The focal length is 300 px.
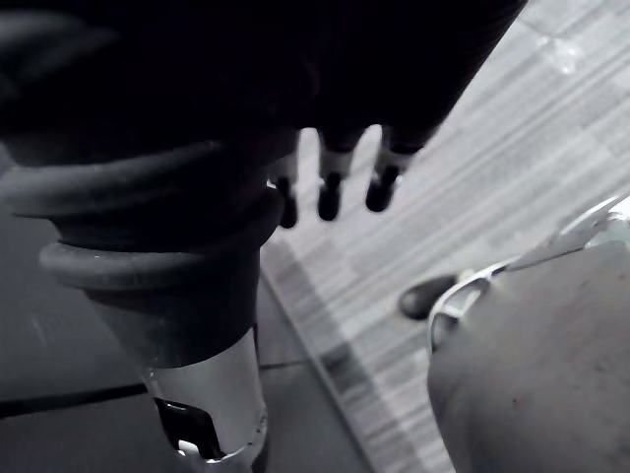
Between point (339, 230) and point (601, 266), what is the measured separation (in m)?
0.52

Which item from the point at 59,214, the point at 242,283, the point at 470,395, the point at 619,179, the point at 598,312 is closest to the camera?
the point at 59,214

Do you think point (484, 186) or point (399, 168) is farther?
point (484, 186)

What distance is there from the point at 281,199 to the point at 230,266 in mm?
22

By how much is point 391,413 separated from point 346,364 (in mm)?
111

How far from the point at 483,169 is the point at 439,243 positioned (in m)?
0.16

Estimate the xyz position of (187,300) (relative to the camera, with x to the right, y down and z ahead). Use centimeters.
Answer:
(-2.7, 1.2, 6.8)

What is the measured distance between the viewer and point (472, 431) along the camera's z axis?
12.3cm

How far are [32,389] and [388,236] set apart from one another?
1.784 feet

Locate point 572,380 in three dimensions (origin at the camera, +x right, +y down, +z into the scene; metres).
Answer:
(0.086, 0.043, 0.095)

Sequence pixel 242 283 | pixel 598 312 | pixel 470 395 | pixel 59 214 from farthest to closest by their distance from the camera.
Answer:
pixel 470 395
pixel 598 312
pixel 242 283
pixel 59 214

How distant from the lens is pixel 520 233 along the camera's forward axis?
20.28 inches

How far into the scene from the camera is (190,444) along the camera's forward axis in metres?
0.09

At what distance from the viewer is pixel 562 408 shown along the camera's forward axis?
9.3cm

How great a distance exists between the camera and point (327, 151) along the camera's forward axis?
132mm

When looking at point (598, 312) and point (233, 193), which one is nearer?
point (233, 193)

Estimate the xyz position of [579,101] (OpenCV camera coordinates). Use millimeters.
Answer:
(491, -262, 529)

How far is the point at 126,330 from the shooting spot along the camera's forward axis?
0.07 m

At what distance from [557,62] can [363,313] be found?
59.9cm

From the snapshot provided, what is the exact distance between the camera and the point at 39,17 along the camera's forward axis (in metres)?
0.03

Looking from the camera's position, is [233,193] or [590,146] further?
[590,146]

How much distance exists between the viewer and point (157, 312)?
67 mm

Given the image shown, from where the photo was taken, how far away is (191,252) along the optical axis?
0.202 ft
